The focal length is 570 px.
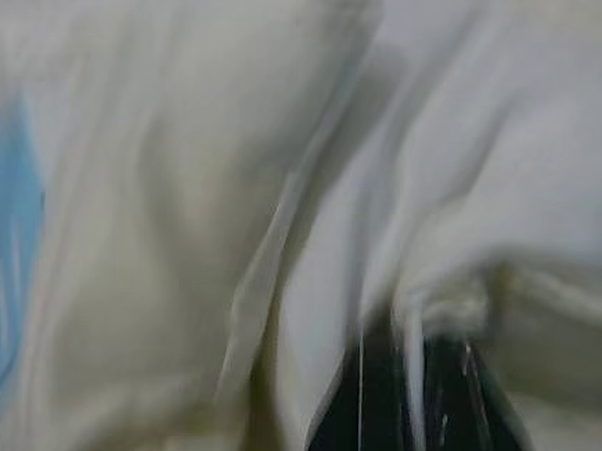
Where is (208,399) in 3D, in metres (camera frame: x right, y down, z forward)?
(-0.016, 0.030, 0.100)

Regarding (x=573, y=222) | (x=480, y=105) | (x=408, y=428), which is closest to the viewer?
(x=408, y=428)

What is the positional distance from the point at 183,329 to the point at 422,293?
0.04 metres

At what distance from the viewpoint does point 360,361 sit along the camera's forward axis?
0.281 feet

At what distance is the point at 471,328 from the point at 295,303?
3.1 cm

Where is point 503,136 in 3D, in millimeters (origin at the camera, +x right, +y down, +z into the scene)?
(45, -20, 123)

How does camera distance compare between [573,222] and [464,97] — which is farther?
[464,97]

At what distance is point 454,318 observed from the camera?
0.293ft

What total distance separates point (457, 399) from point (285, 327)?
33mm

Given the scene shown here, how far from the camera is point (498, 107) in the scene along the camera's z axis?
12.8 cm

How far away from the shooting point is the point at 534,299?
0.10 metres

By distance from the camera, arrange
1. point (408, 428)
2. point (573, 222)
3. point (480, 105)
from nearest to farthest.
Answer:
point (408, 428) → point (573, 222) → point (480, 105)

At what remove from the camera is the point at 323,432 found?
0.07 metres

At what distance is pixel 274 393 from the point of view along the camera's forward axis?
99 mm

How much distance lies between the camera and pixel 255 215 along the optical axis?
0.10 m

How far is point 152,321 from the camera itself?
0.320 feet

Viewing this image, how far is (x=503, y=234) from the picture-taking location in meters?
0.10

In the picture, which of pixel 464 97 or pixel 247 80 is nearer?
pixel 247 80

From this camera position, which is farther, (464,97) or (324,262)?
(464,97)

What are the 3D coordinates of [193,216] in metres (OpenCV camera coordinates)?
(-0.018, -0.001, 0.101)

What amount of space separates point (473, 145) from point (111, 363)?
83 millimetres

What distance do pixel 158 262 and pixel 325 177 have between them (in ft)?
0.11

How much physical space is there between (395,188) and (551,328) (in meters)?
0.04
